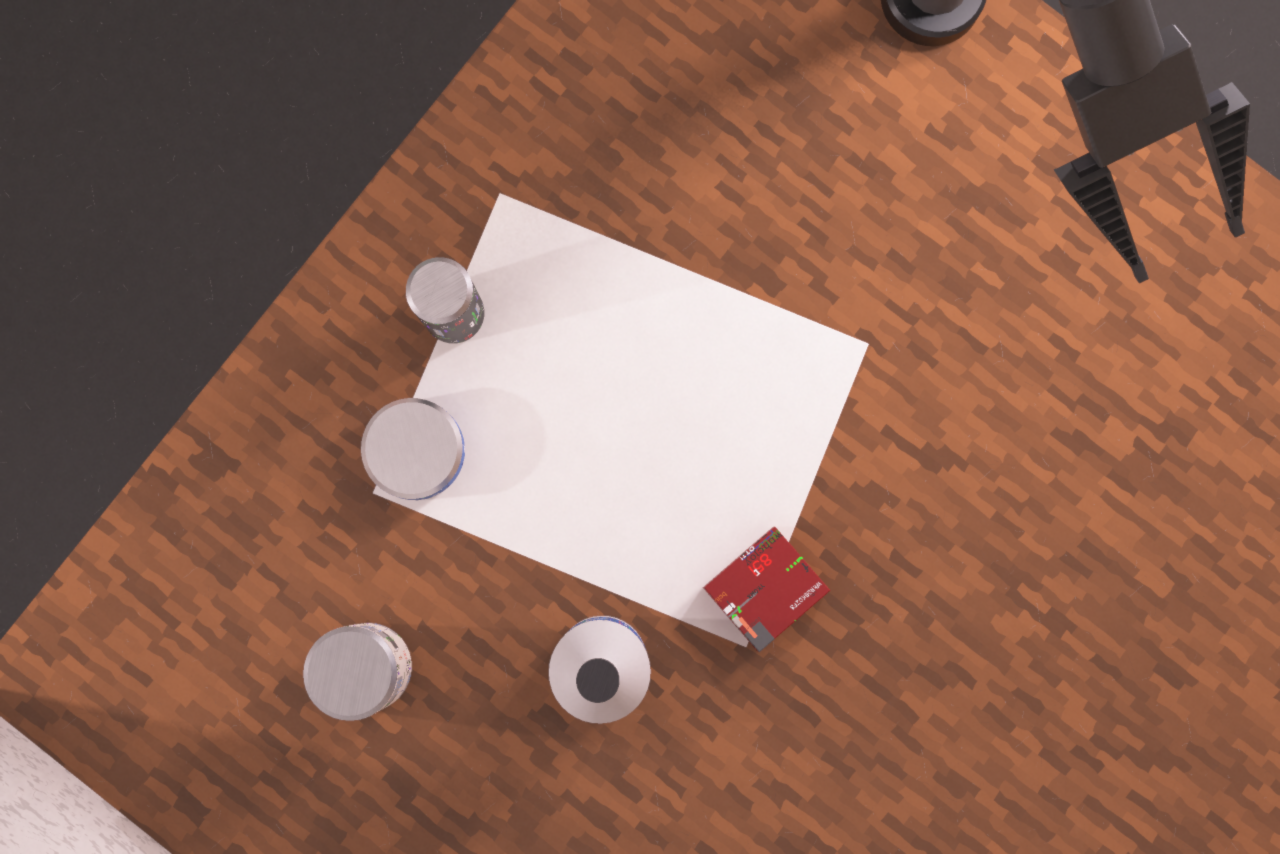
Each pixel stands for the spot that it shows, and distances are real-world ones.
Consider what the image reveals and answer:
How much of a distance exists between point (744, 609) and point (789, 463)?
0.438 ft

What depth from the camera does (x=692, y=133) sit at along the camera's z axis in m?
1.608

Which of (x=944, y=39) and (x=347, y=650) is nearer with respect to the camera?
(x=347, y=650)

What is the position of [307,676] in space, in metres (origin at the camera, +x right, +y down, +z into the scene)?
(-0.262, 0.197, 1.459)

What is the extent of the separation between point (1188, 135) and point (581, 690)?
75.8 centimetres

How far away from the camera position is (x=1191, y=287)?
5.255 ft

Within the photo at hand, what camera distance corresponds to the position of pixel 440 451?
5.080 ft

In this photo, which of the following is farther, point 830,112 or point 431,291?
point 830,112

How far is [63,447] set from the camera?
94.11 inches

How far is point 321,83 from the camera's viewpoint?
243.2 centimetres

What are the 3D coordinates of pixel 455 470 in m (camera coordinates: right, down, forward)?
(-0.155, 0.036, 1.550)

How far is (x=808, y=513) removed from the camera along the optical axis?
1583 millimetres

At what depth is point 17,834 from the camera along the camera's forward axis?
4.393ft

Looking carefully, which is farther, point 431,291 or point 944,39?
point 944,39

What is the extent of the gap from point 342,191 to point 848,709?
116.0cm

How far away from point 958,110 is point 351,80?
1066 millimetres

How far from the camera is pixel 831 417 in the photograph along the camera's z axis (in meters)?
1.589
